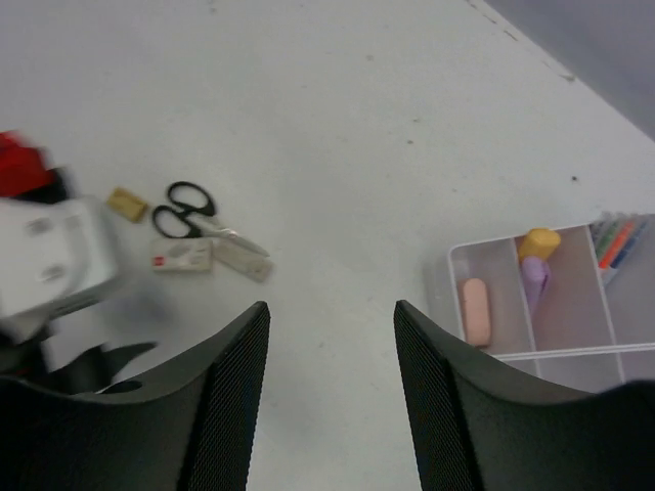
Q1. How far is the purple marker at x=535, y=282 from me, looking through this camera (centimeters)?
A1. 30.5 cm

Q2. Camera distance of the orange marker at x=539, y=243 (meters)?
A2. 0.304 m

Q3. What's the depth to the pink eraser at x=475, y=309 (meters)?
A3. 0.361 m

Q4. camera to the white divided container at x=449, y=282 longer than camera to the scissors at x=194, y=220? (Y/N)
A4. N

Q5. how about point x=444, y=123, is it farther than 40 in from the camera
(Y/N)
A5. N

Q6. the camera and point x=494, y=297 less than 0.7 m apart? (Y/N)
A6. Y

